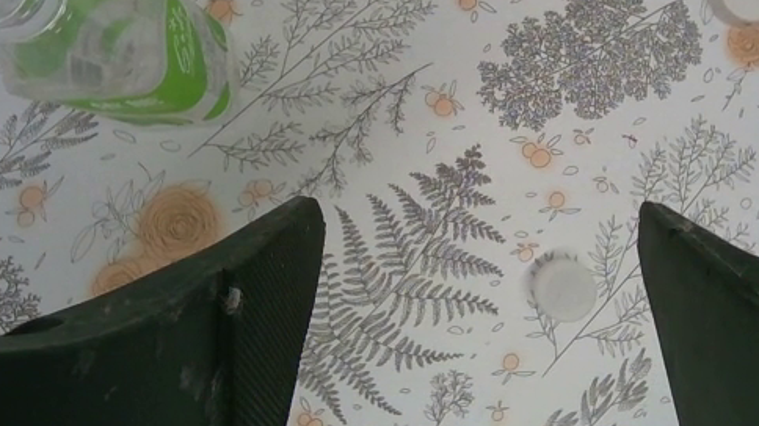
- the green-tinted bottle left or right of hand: Left
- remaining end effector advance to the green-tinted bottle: 8.2 cm
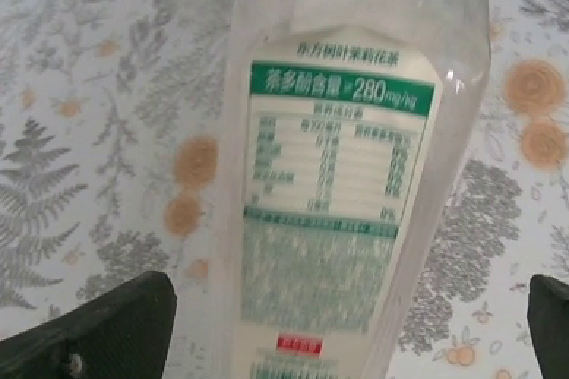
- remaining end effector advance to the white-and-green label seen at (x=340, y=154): 1.0 cm
